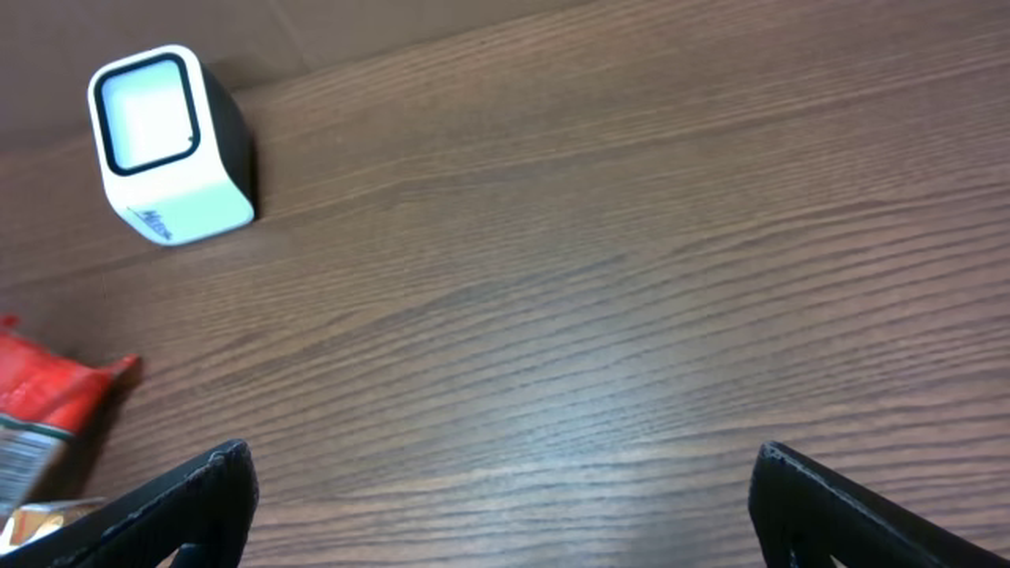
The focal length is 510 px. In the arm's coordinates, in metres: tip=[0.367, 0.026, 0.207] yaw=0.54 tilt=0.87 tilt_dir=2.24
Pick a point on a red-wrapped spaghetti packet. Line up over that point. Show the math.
Red-wrapped spaghetti packet: at (54, 388)
Where the gripper would land: (557, 501)
Offset right in the picture ~ -0.326 m
Offset up in the picture ~ 0.063 m
Picture right, in the arm's axes = (cos(yaw), sin(yaw)) = (cos(0.54), sin(0.54)) = (0.858, 0.514)
Picture up, in the arm's axes = (-sin(yaw), cos(yaw)) = (-0.514, 0.858)
Move = offset right * picture right + offset up * picture up = -0.326 * (0.858, 0.514) + 0.063 * (-0.514, 0.858) = (-0.312, -0.114) m
New position = tip + move = (0.367, 0.026) + (-0.312, -0.114) = (0.055, -0.088) m
Length of the move = sqrt((-0.312)**2 + (-0.114)**2) = 0.332 m
Lined up to begin with (within 0.02 m)? 0.332 >= 0.02, so no
